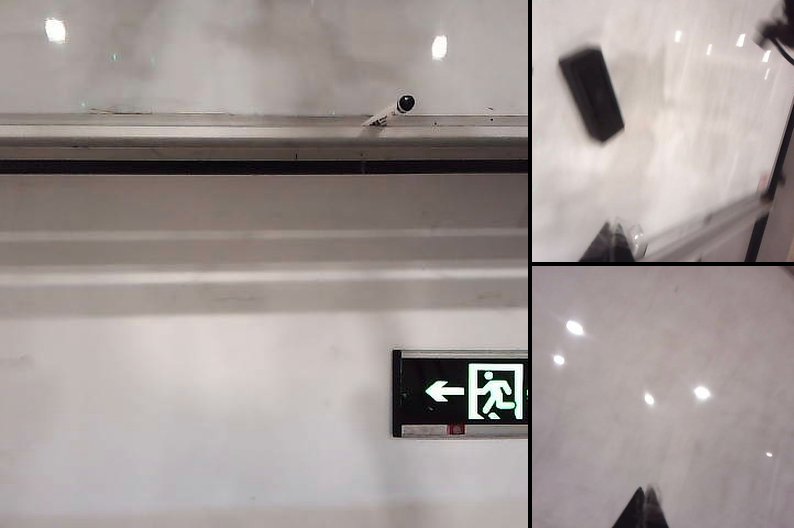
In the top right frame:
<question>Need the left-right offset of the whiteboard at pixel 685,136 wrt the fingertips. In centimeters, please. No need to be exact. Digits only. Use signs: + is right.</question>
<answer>11</answer>
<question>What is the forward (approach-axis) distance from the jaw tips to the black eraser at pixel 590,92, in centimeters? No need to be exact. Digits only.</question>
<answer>24</answer>
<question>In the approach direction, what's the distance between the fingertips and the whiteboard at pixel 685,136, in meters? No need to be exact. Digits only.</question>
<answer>0.39</answer>
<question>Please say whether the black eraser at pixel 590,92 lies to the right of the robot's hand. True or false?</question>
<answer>false</answer>
